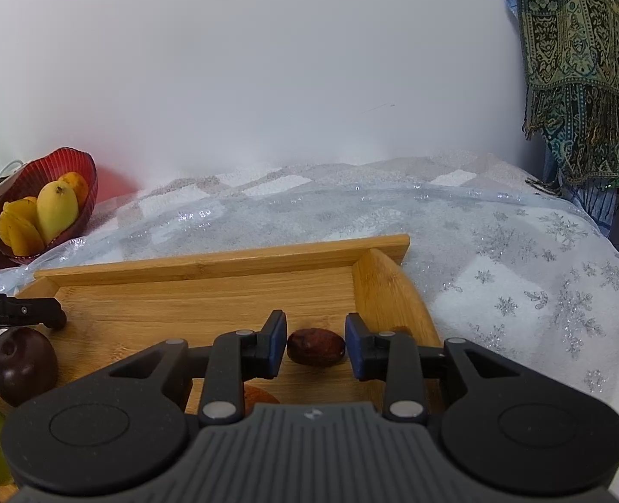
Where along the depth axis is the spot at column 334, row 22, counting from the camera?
Estimated at 367 millimeters.
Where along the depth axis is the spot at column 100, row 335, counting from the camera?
Estimated at 205 millimeters.
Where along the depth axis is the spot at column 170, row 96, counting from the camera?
Estimated at 431 millimeters.
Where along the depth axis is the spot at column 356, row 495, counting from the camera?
Estimated at 37 millimeters.
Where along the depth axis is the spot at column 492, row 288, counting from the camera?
Estimated at 203 millimeters.
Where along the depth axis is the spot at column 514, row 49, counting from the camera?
Estimated at 361 millimeters.
